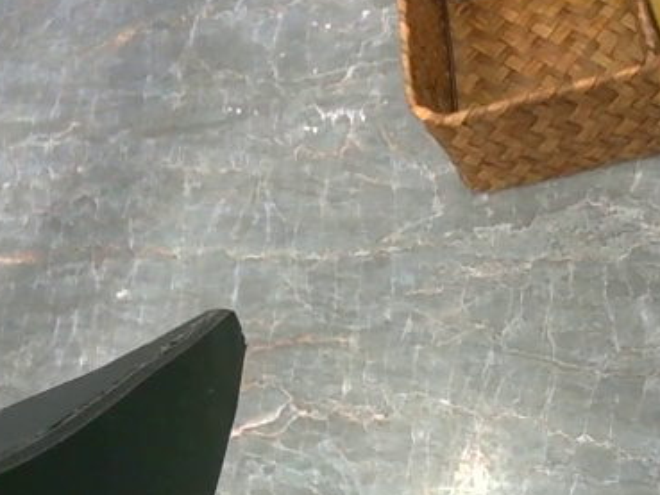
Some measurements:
Question: Distance between the spot at [179, 108] and the spot at [265, 263] please
Use m.
Answer: 0.14

Question: Which of these is closer to the viewer: the spot at [480, 361] or the spot at [140, 251]?
Answer: spot at [480, 361]

Question: I want to know how far the spot at [70, 299] is from the camera. Use m.
Answer: 0.51

Question: Between the spot at [179, 108] and the spot at [265, 263], which is at greater depth?
Answer: spot at [179, 108]

Question: Depth reading at the spot at [489, 365]? Use m.
Answer: 0.36

Question: Could you estimate how far the spot at [523, 263] is from the camera? Use m.
Answer: 0.37

Question: What is the true 3D distance from the spot at [523, 263] to the spot at [489, 365]? Use m.
Answer: 0.05

